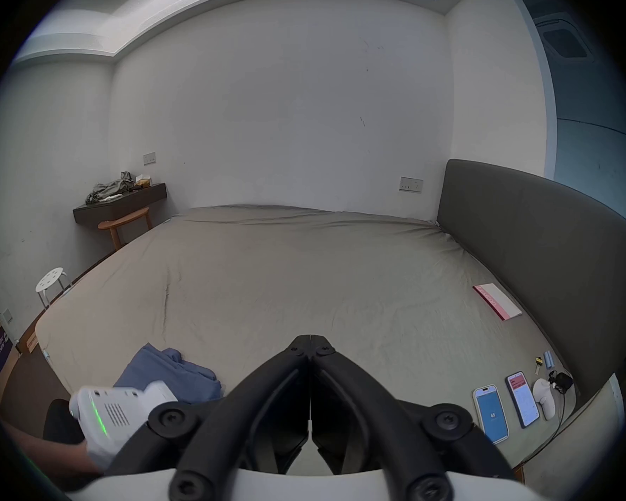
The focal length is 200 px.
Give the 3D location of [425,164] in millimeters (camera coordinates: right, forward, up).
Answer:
(806, 1200, 613)

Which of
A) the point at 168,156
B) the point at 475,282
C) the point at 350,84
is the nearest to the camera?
the point at 475,282

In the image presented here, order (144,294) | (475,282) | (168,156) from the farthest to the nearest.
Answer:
1. (168,156)
2. (475,282)
3. (144,294)

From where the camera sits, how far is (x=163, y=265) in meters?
0.70

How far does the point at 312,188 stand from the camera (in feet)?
4.47

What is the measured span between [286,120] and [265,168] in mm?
368

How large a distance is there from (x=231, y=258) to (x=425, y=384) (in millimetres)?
781

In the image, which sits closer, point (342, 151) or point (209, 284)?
point (209, 284)

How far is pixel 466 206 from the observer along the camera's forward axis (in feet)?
3.11

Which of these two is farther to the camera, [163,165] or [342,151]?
[163,165]

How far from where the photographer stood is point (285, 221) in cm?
118.7

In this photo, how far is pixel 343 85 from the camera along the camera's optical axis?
1.02 metres

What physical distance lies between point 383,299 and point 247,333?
41.6cm

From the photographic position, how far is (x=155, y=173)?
4.438 ft

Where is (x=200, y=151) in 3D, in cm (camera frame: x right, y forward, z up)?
(-87.3, 127.5, 76.9)

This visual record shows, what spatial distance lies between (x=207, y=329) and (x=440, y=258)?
993 millimetres

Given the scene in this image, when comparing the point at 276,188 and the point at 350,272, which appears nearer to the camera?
the point at 350,272

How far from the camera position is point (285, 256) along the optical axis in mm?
812

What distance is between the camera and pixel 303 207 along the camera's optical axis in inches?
56.33

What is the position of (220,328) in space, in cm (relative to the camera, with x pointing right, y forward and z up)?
(-24.0, 46.0, -20.3)

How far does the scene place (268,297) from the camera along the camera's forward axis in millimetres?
588

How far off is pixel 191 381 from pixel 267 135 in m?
1.40

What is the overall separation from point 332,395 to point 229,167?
5.133 feet
